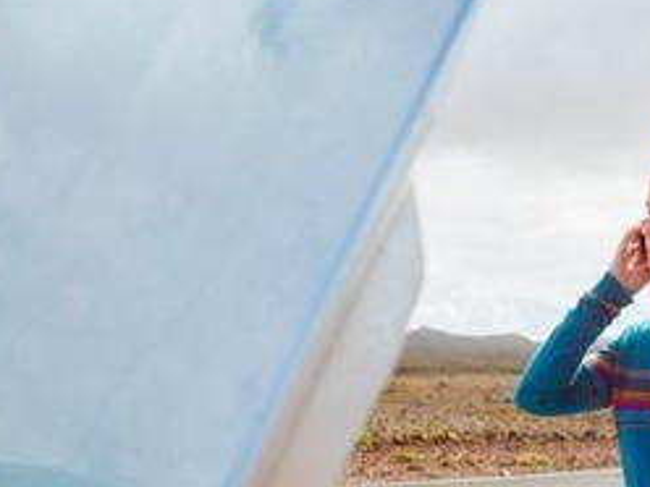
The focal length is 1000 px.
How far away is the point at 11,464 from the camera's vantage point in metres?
0.75

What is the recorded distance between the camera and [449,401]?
26.6 meters

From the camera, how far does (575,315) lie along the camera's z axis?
2.40 metres

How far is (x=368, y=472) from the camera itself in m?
10.0

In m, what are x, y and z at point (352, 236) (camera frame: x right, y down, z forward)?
(0.02, 0.00, 0.61)

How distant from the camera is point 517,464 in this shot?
11520 millimetres

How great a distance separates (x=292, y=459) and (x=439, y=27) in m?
0.28

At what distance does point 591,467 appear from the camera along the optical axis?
1156 cm

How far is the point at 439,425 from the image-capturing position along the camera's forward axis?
51.5ft

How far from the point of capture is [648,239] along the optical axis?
223 centimetres

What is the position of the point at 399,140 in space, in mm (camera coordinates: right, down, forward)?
(47, -61, 610)

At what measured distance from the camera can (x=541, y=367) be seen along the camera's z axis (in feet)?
8.08

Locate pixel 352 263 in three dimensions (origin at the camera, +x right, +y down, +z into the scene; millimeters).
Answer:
(18, 12, 605)
